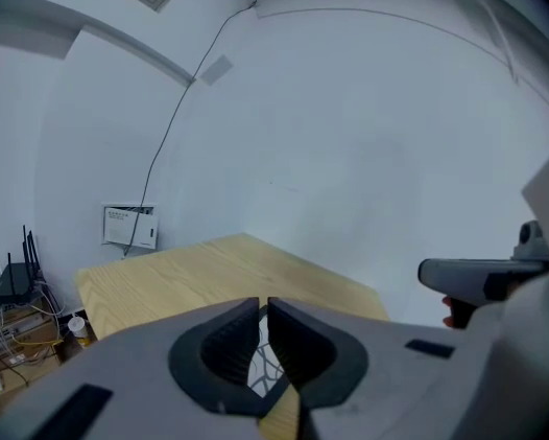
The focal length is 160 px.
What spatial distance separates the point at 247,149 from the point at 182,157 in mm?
461

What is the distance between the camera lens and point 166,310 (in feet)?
0.63

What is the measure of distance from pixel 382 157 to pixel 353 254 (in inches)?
14.61

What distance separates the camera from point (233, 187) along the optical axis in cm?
70.8

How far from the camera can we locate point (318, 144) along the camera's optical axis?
570 millimetres

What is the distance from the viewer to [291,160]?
0.61 m

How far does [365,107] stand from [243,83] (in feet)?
1.99

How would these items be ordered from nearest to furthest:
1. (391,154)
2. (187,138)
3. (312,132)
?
(391,154)
(312,132)
(187,138)

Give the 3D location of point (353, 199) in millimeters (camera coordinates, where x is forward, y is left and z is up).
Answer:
(544, -287, 75)

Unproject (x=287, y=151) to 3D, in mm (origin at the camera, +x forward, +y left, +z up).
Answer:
(613, -56, 282)

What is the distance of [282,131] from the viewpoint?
2.010ft

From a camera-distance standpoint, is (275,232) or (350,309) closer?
(350,309)

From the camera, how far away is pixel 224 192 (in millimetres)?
726

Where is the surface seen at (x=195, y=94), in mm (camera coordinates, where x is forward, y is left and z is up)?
(751, 478, 789)

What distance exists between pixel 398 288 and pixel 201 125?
3.995 ft

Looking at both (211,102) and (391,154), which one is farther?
(211,102)

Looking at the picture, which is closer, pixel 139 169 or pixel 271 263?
pixel 271 263

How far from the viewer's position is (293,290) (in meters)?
0.38

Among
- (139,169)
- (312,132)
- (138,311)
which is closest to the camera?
(138,311)

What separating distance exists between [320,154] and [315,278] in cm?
44.9

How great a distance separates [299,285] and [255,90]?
0.86 meters

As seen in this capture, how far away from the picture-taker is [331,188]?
568mm

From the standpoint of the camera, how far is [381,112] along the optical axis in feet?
1.56
